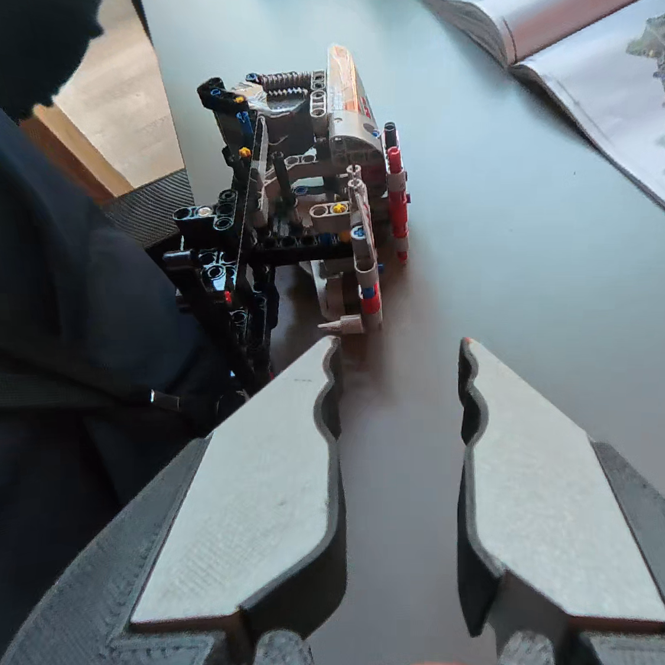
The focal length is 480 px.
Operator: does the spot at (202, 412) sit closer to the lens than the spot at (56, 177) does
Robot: yes
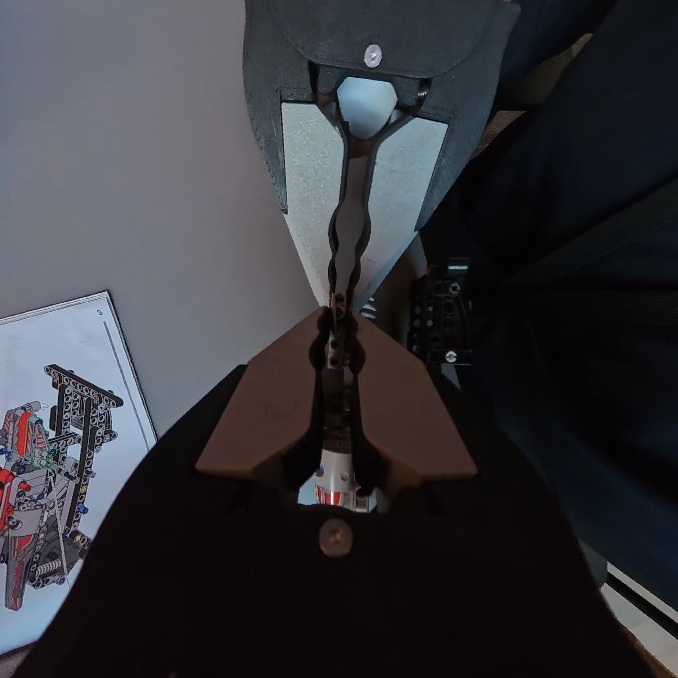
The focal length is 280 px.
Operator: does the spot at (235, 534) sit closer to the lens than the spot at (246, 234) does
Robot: yes
